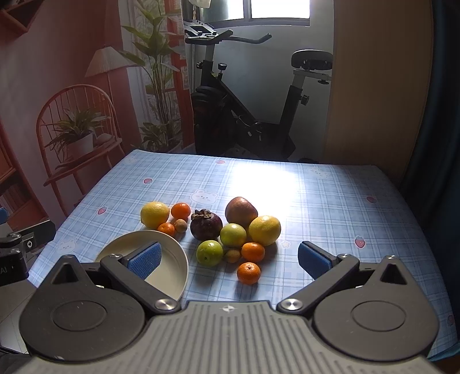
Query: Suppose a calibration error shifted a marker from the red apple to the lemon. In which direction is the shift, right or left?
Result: left
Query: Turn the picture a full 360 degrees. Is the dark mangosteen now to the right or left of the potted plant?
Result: right
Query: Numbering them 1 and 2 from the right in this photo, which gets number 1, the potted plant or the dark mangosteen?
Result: the dark mangosteen
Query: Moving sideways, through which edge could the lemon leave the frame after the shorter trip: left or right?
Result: left
